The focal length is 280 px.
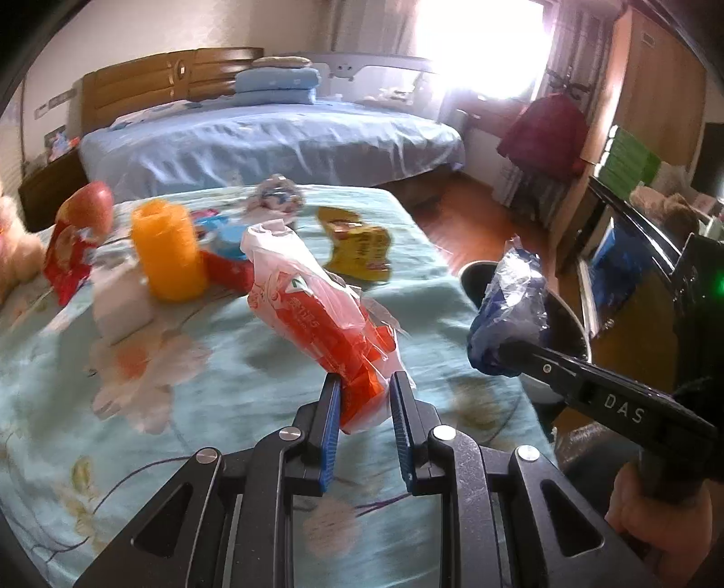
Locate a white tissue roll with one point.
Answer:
(120, 303)

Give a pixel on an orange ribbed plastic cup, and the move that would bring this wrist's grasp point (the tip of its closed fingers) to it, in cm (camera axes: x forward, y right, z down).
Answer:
(168, 251), offset (2.6, -13.9, -7.6)

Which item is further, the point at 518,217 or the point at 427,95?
the point at 518,217

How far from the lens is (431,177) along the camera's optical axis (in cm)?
133.9

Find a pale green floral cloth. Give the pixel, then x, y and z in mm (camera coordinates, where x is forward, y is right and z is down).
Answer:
(217, 362), at (159, -95, 33)

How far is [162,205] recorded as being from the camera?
158 millimetres

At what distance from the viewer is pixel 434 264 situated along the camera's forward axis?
0.891 feet

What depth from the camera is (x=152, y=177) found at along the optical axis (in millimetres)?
319

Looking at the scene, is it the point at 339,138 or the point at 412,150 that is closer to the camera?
the point at 339,138

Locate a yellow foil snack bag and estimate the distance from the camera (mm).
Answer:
(358,244), 213 mm

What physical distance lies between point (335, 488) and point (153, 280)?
188 millimetres

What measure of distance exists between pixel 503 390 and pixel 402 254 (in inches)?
6.42

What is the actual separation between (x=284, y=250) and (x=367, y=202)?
262mm

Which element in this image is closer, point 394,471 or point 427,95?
point 394,471

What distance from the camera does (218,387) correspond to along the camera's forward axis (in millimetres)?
147

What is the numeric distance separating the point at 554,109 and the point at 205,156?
2.095m

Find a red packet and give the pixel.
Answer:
[66,258]

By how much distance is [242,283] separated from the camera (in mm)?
200

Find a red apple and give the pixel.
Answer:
[88, 204]

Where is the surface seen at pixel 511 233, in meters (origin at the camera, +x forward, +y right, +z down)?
(1.643, 0.971, -0.517)

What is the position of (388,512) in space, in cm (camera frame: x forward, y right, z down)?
(11.5, 1.1, 10.4)

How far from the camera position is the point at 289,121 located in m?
0.544

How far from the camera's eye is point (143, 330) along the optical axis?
0.159 m
